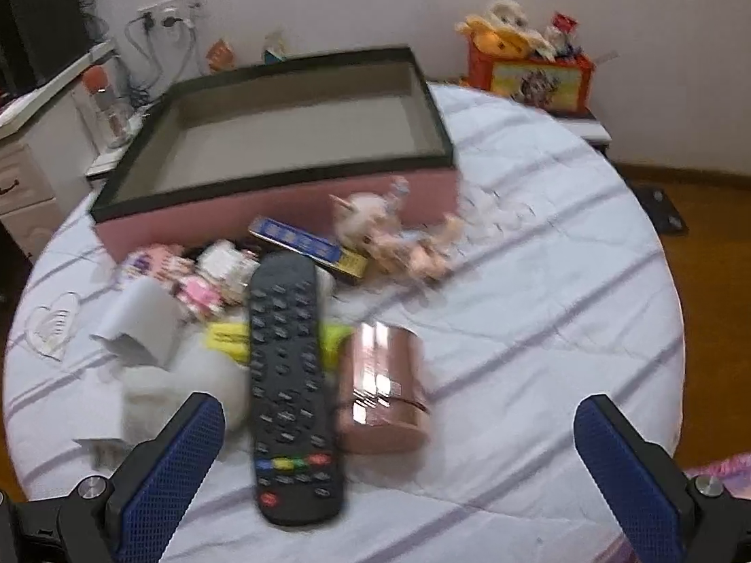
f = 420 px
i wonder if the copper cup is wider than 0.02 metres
yes

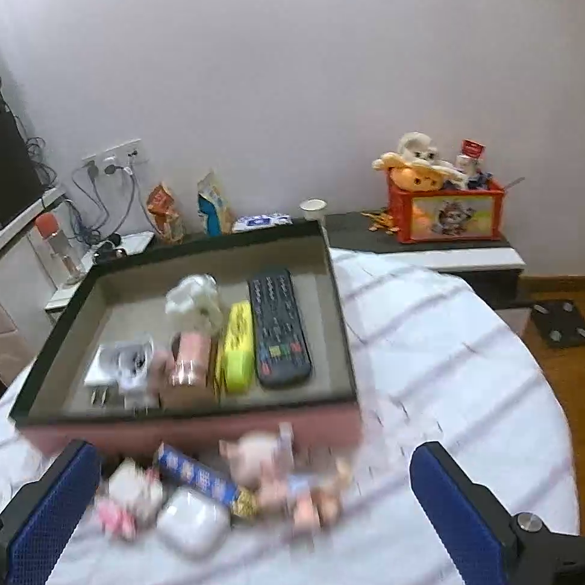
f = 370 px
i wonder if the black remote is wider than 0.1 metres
no

